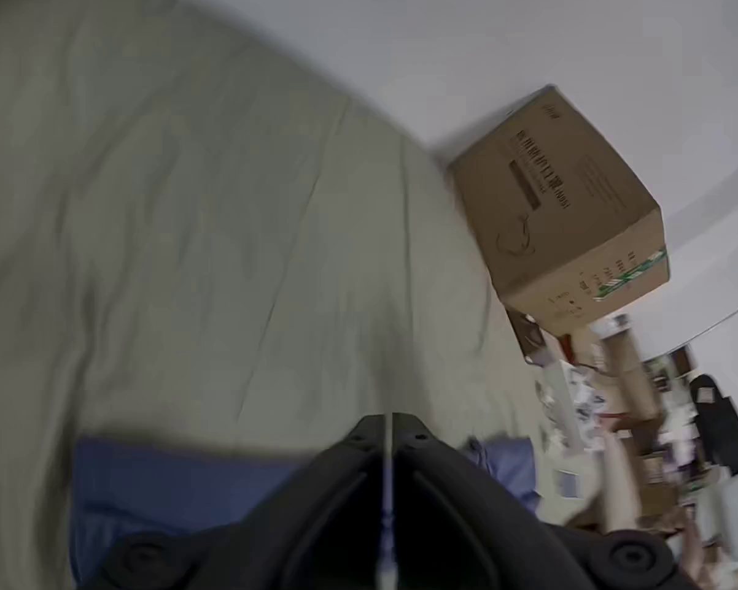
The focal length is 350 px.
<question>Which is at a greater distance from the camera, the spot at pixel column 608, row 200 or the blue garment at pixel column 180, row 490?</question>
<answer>The spot at pixel column 608, row 200</answer>
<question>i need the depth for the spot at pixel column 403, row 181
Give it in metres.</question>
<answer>0.815 metres</answer>
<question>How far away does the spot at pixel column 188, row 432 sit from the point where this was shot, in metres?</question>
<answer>0.251 metres</answer>
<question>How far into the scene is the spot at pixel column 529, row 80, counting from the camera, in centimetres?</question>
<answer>94.2 centimetres</answer>
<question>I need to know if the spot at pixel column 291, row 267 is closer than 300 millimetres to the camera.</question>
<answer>No</answer>
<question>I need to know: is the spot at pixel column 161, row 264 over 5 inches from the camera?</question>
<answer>Yes</answer>
